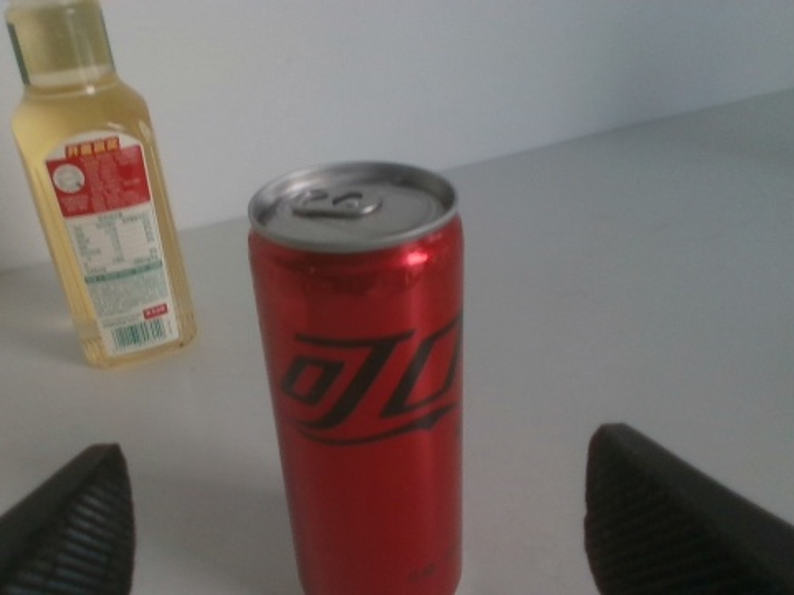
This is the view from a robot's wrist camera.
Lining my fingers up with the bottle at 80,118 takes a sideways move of 11.4 cm to the left.
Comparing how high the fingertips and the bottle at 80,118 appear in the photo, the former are lower.
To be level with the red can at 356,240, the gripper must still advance 6.7 cm.
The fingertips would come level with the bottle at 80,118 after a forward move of 22.8 cm.
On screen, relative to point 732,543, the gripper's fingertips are higher.
